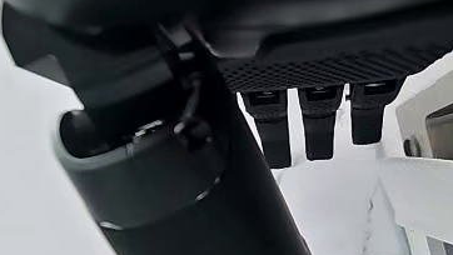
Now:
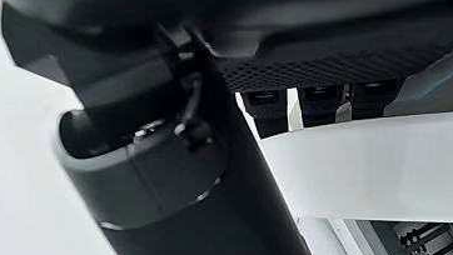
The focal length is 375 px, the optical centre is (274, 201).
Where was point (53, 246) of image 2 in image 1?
hidden
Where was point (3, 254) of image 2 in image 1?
hidden
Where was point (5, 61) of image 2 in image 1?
out of view
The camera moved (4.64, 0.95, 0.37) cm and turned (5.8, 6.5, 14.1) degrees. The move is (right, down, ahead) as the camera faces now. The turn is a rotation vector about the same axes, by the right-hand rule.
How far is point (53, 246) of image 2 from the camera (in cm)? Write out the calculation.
In image 1: hidden, so can't triangulate
Estimated depth ≈ 45.4 cm
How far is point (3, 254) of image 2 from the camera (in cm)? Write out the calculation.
In image 1: hidden, so can't triangulate
Estimated depth ≈ 44.4 cm
